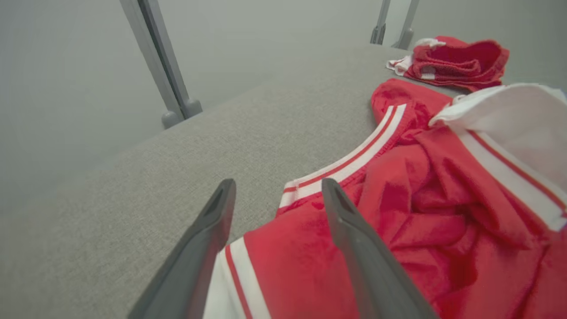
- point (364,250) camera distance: 0.07 metres
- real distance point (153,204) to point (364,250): 0.19 metres
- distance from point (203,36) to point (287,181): 0.50 metres
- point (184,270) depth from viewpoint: 0.06 metres
